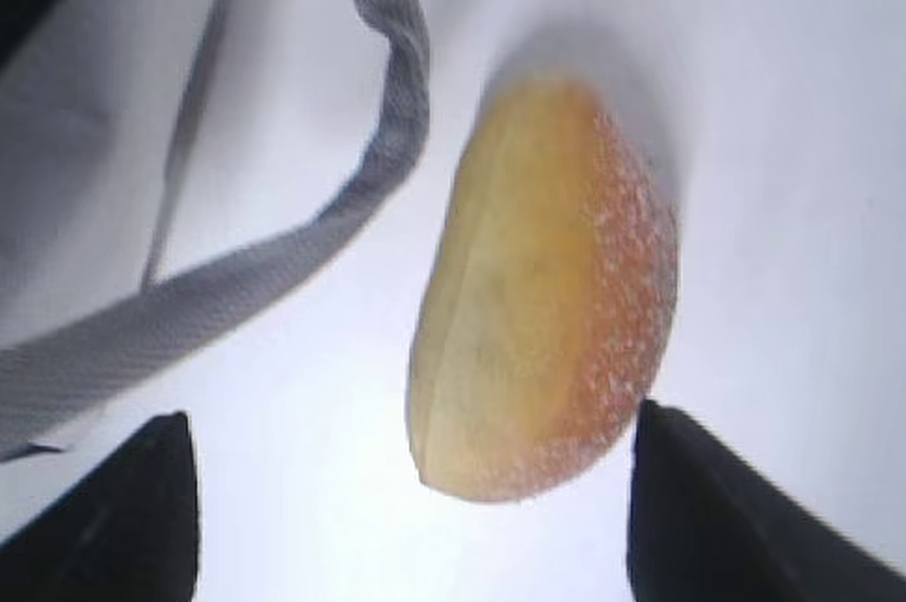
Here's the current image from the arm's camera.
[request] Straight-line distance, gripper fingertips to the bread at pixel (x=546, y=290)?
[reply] 10.1 cm away.
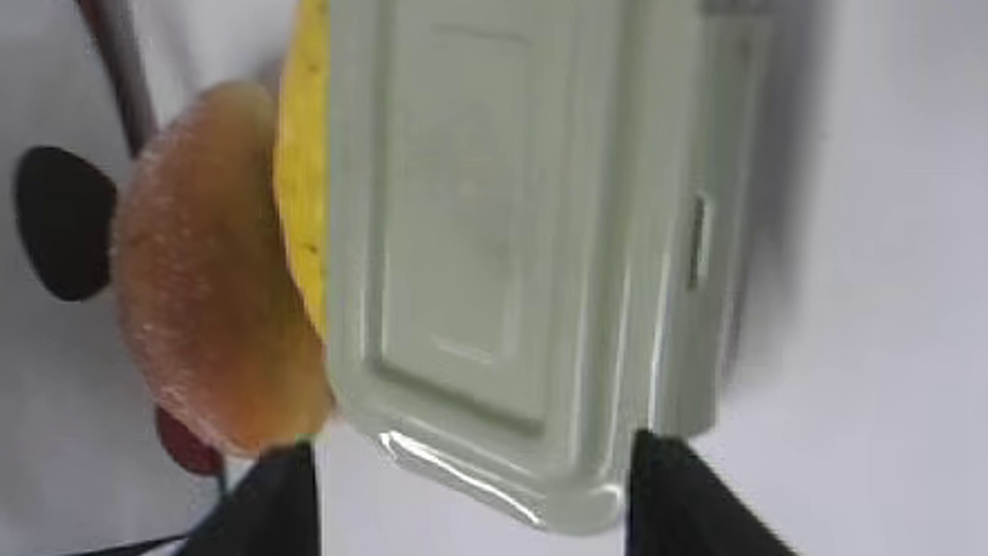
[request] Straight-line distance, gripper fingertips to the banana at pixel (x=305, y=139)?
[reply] 20.2 cm away.
